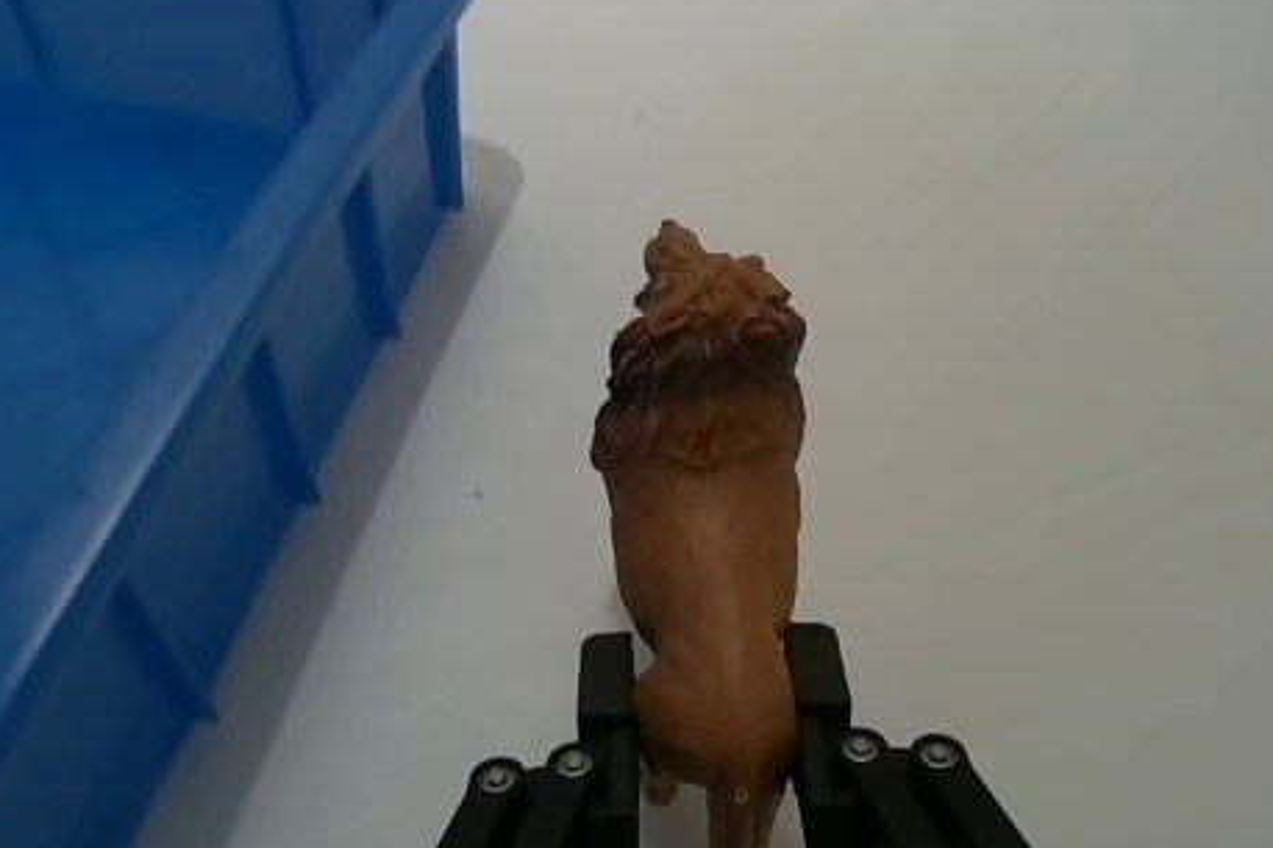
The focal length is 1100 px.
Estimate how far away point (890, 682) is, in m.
0.217
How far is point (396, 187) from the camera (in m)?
0.243
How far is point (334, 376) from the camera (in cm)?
22.9
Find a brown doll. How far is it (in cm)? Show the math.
Location: (699, 424)
Opposite edges: (688, 779), (702, 245)
Size in the image = √((702 - 688)² + (779 - 245)²) = 534 px
Real size ≈ 8.0 cm
Depth = focal length × real size / size in the image = 1100 × 8.0 / 534 = 16.5 cm
